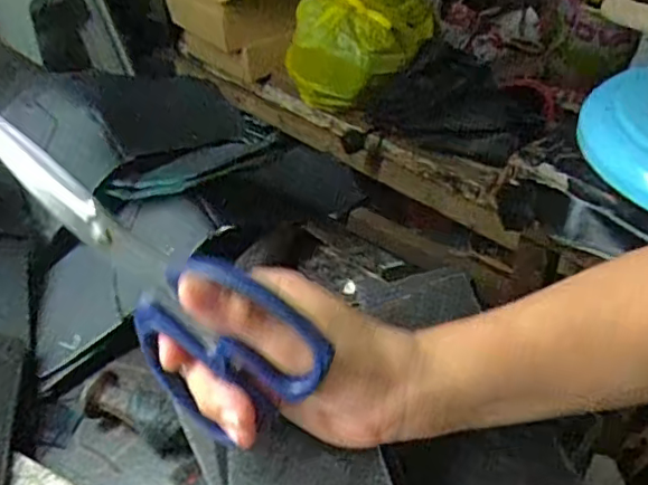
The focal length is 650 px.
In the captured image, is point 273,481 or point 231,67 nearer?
point 273,481

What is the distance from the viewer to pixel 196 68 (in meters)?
1.56

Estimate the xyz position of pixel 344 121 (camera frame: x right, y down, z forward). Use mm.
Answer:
(38, -225, 1211)

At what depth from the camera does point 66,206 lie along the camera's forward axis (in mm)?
280

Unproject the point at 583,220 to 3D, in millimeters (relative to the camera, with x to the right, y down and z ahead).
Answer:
(270, -23, 675)

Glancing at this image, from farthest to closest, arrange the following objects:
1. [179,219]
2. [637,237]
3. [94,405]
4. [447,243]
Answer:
1. [447,243]
2. [637,237]
3. [179,219]
4. [94,405]

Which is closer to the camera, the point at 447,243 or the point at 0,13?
the point at 447,243

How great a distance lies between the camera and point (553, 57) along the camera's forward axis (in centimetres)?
192.7

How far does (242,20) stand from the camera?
1233 millimetres

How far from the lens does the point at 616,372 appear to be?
1.018ft

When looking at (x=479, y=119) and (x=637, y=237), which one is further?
(x=479, y=119)

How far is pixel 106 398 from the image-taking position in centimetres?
39.0

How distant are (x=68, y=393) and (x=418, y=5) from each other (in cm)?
108.8

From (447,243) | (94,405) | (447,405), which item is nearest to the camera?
(447,405)

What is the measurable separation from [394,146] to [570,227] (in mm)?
486

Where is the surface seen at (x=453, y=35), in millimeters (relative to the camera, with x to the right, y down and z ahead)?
(380, -607, 1906)

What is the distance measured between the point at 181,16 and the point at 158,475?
46.89 inches

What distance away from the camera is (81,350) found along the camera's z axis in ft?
1.41

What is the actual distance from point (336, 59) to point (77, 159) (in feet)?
2.26

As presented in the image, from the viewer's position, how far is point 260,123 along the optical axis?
1487mm

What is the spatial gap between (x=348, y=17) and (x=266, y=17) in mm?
216

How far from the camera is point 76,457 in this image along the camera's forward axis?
38.4 cm

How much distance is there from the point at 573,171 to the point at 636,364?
421 millimetres
